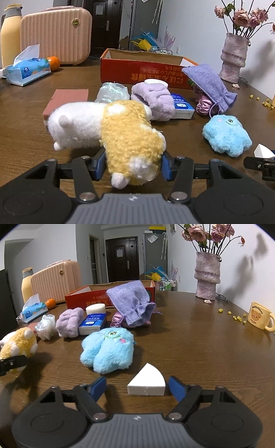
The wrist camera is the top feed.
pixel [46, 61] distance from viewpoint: 0.446 meters
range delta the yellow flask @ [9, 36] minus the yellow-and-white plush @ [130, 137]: 0.331 meters
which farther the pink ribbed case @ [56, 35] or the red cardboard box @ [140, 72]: The pink ribbed case
